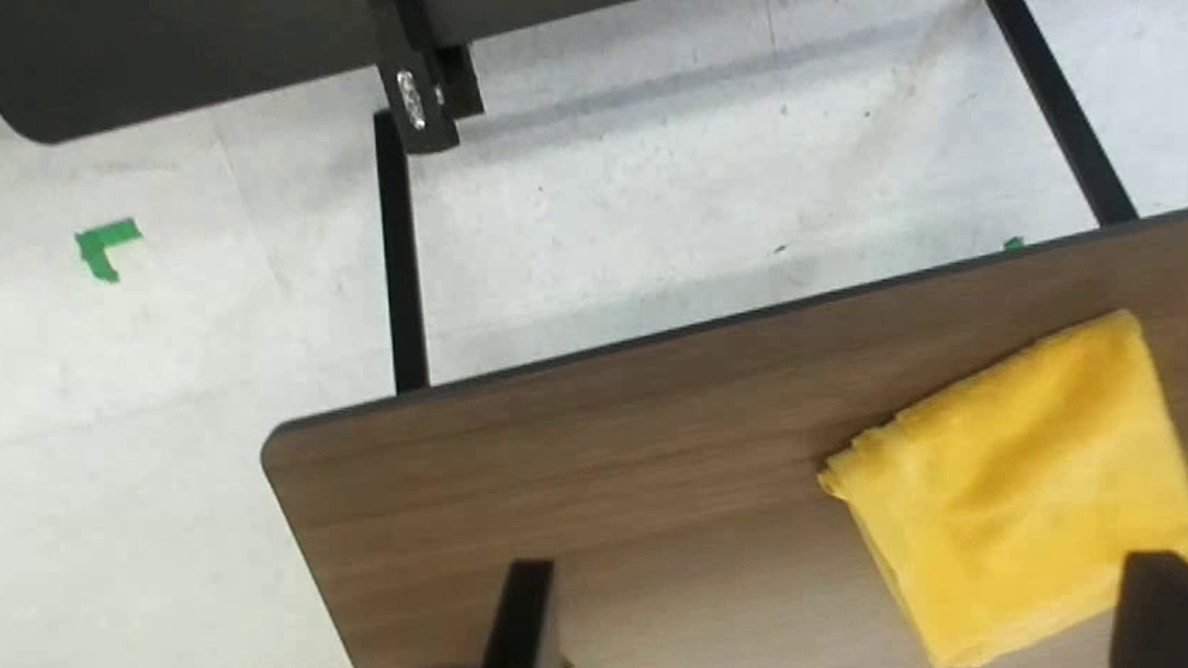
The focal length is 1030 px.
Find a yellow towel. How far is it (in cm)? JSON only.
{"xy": [1021, 480], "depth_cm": 55.3}
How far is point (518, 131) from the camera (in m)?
1.140
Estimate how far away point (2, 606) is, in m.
1.375
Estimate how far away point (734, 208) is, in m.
1.180
